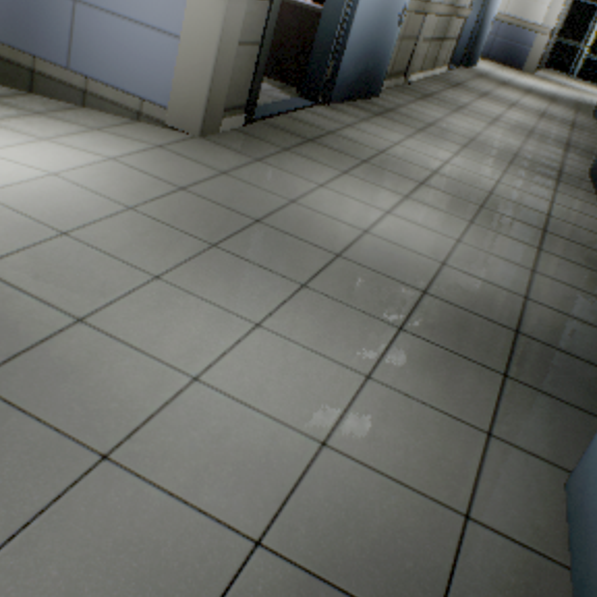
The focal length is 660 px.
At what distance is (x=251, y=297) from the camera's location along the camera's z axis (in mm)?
2929

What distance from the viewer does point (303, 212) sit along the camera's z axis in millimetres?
4028

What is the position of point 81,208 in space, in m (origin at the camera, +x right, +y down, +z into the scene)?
(-1.07, -0.44, 3.25)

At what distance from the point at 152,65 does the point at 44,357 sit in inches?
125

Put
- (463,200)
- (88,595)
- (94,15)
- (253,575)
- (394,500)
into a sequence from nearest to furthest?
1. (88,595)
2. (253,575)
3. (394,500)
4. (94,15)
5. (463,200)

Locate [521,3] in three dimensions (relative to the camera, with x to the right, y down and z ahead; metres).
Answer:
(5.52, -7.33, 16.59)

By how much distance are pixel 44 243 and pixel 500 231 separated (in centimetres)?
319

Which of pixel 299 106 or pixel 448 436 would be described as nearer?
pixel 448 436

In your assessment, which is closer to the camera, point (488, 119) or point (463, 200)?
point (463, 200)

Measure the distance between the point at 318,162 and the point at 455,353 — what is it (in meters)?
2.48

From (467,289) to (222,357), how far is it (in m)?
1.73

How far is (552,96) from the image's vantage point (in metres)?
13.9

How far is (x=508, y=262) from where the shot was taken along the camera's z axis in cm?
424

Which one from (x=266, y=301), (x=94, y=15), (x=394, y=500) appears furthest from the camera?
(x=94, y=15)

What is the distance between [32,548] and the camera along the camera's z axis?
157cm

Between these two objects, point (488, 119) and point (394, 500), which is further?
point (488, 119)

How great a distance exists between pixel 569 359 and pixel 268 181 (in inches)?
85.0

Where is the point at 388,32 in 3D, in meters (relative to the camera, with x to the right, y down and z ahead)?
(1.00, -2.96, 7.41)

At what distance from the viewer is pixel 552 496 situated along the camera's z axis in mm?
2281

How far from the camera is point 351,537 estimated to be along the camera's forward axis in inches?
73.7

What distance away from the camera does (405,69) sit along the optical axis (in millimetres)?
9660

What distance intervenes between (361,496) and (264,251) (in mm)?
1639

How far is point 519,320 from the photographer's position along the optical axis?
350cm
